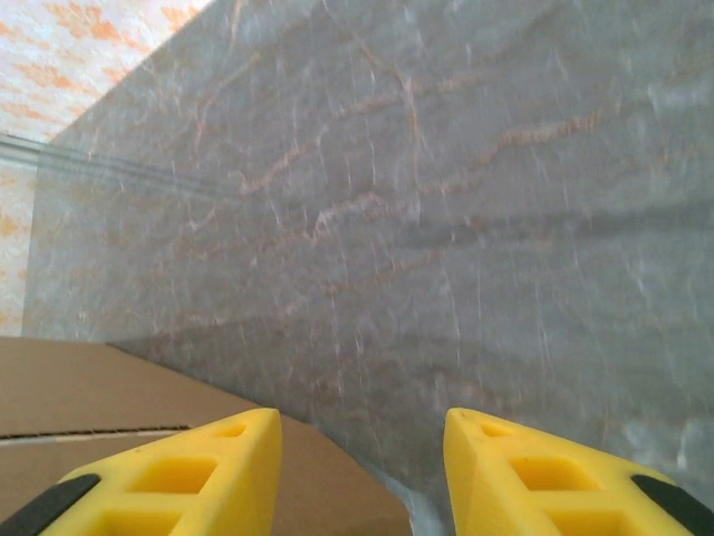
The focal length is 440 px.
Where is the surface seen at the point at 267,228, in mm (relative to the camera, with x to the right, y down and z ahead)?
(-46, -18, 214)

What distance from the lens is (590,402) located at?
11.0cm

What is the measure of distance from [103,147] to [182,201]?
199 millimetres

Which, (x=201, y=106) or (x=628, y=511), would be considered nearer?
(x=628, y=511)

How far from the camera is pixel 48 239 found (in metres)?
0.538

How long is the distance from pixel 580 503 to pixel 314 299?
0.455ft

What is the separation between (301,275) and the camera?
0.632 ft

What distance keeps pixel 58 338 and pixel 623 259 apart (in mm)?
538

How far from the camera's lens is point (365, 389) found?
0.532 feet

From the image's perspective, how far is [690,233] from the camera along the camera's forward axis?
9.9cm

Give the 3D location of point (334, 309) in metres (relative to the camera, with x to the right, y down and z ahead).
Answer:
(-0.011, 0.018, 0.177)

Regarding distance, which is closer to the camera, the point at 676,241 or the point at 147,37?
the point at 676,241

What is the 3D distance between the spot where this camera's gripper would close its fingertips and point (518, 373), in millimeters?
53

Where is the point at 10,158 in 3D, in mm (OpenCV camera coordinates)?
(-528, -160, 650)

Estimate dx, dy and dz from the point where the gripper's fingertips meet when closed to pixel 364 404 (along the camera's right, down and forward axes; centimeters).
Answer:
(0.1, 1.7, 6.8)

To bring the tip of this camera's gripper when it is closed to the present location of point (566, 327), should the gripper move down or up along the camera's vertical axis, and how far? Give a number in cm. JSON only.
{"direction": "up", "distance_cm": 1.8}

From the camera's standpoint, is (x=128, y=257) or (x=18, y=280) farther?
(x=18, y=280)

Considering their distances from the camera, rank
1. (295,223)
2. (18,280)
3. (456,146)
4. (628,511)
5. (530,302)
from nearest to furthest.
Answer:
1. (628,511)
2. (530,302)
3. (456,146)
4. (295,223)
5. (18,280)

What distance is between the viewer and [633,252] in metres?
0.106

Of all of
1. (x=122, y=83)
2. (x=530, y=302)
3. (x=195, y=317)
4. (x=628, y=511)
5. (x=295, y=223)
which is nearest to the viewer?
(x=628, y=511)

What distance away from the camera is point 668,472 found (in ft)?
0.320

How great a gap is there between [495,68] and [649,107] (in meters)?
0.047

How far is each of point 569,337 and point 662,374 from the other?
0.071ft

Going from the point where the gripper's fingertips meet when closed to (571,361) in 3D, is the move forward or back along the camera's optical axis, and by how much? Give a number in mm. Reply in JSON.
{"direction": "forward", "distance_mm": 20}

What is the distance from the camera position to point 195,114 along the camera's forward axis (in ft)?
0.919

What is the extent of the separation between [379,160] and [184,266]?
0.164m

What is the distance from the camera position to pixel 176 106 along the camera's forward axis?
0.992 ft
